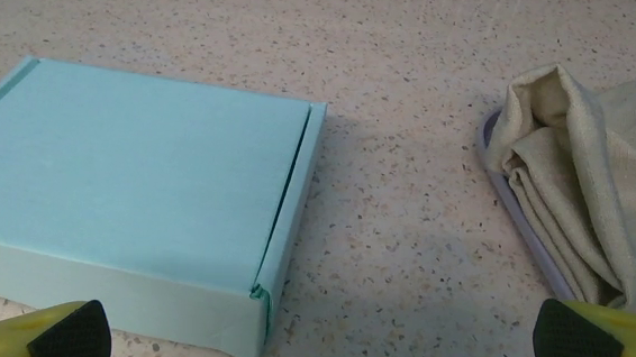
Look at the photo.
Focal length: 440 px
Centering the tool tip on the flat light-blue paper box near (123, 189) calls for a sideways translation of 0.076 meters to the left.
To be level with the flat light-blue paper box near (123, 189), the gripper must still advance 0.078 meters.
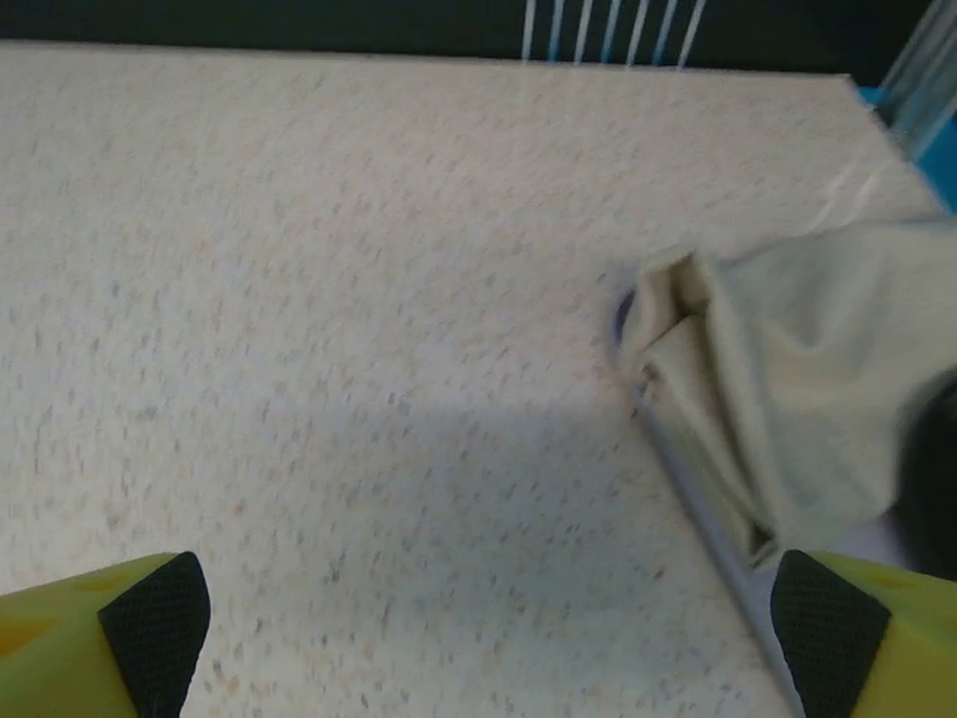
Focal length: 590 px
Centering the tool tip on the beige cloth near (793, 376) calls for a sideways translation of 0.113 meters to the right.
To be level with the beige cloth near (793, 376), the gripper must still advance 0.122 meters.
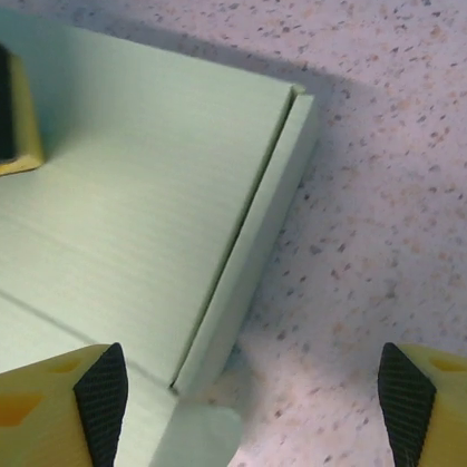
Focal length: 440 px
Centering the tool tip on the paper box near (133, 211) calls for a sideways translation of 0.039 meters to the left.
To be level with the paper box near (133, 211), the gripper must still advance 0.062 meters.
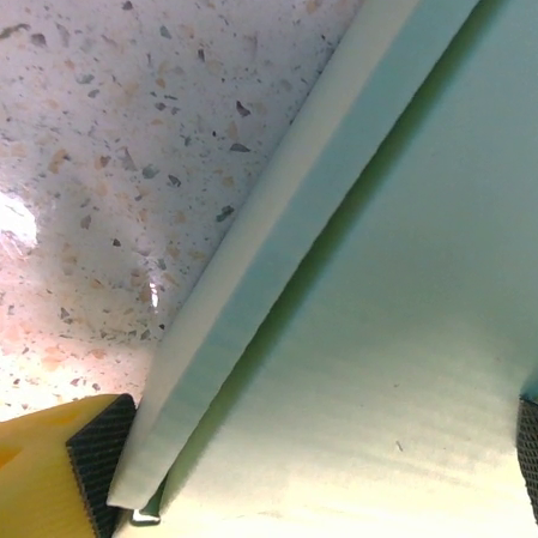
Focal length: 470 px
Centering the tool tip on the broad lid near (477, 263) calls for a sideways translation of 0.025 meters to the right.
